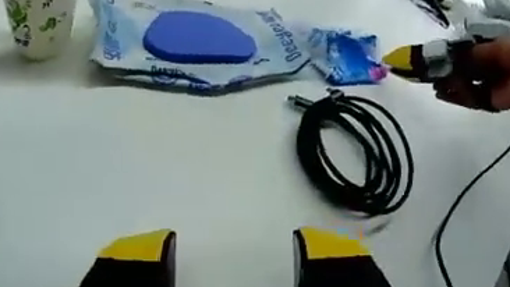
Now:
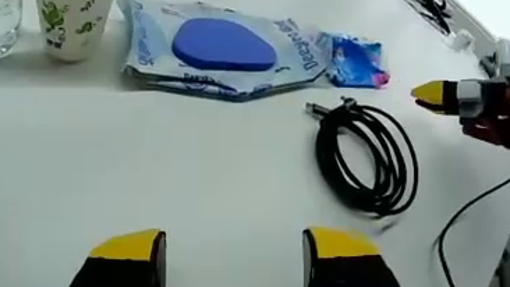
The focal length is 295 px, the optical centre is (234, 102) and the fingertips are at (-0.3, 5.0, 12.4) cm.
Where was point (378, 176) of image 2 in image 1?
[369, 172]
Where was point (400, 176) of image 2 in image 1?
[393, 171]
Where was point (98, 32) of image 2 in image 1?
[65, 29]
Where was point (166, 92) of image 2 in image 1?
[135, 87]
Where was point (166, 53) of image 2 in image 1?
[136, 47]
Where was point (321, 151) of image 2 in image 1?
[302, 145]
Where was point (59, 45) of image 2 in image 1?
[26, 43]
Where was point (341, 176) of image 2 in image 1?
[324, 172]
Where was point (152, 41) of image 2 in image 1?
[122, 35]
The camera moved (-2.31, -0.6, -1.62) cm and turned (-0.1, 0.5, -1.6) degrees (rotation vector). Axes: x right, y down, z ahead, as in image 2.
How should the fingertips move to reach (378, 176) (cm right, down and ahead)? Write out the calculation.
Same point in image 1: (369, 172)
Lens distortion: too large to triangulate
Estimated depth ≈ 24.1 cm
Right of the camera ≈ 13.2 cm
Down from the camera ≈ 6.7 cm
Offset = (right, down, depth) − fingertips = (13.2, 6.7, 24.1) − (-0.3, 5.0, 12.4) = (13.5, 1.7, 11.7) cm
Between the fingers? no
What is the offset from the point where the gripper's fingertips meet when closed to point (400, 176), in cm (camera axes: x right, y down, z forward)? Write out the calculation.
Same point in image 1: (393, 171)
Lens distortion: too large to triangulate
Estimated depth ≈ 24.4 cm
Right of the camera ≈ 16.0 cm
Down from the camera ≈ 7.0 cm
Offset = (right, down, depth) − fingertips = (16.0, 7.0, 24.4) − (-0.3, 5.0, 12.4) = (16.3, 2.0, 12.0) cm
Between the fingers? no
